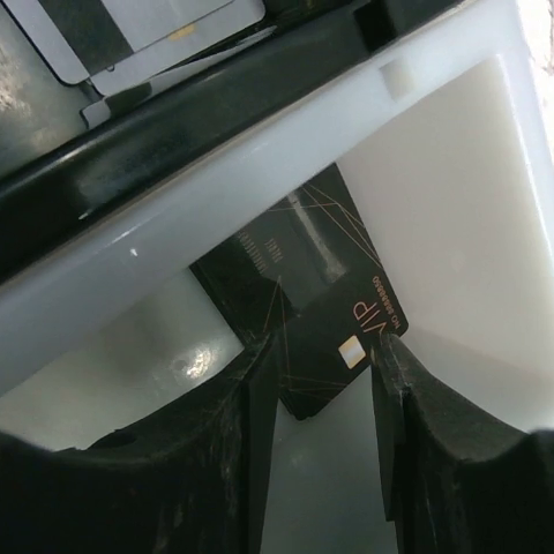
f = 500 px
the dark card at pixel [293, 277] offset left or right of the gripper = Left by 1.2 cm
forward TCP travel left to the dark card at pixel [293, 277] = 2.7 cm
